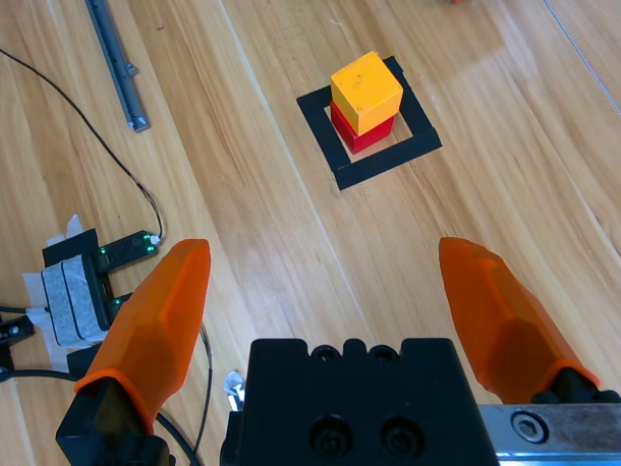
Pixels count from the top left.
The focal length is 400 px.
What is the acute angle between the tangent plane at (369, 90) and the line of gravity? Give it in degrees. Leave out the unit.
88

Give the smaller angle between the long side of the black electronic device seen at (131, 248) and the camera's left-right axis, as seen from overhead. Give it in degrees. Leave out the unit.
20

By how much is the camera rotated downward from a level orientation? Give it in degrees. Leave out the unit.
79

